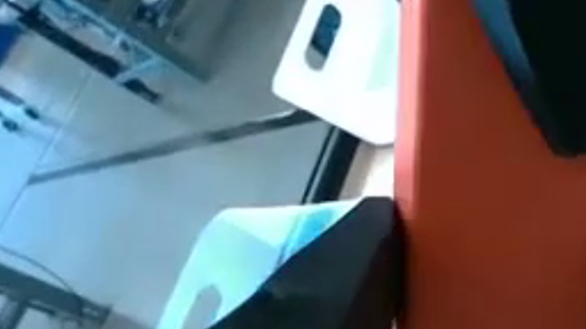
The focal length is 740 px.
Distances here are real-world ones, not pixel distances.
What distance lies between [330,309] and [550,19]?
3.9 cm

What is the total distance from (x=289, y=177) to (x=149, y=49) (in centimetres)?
106.9

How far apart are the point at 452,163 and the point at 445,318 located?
20 mm

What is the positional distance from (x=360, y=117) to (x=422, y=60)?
0.405 metres

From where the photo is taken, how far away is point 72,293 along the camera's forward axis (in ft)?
11.487

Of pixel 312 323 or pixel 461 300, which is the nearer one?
pixel 312 323

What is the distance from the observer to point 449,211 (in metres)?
0.094

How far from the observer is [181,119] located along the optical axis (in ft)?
12.073

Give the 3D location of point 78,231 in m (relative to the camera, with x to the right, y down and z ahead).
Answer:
(-0.967, 0.306, 3.740)

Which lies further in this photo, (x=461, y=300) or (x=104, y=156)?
(x=104, y=156)

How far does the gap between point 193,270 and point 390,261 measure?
0.380m

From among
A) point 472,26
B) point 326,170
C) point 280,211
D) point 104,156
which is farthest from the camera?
point 104,156

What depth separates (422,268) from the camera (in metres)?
0.095

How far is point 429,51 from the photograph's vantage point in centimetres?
9.2

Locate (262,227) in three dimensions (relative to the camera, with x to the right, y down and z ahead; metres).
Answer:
(-0.017, 0.039, 0.480)

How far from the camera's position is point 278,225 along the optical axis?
19.11 inches

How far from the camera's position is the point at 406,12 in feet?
0.321

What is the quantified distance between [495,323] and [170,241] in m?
3.142

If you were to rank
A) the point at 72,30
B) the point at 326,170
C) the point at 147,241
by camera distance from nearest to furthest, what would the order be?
the point at 326,170 < the point at 147,241 < the point at 72,30

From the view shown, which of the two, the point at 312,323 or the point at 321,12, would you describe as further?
the point at 321,12

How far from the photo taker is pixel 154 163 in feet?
11.899

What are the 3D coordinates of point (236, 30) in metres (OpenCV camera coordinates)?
(-0.262, -0.667, 3.756)

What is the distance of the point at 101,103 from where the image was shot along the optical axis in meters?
4.092
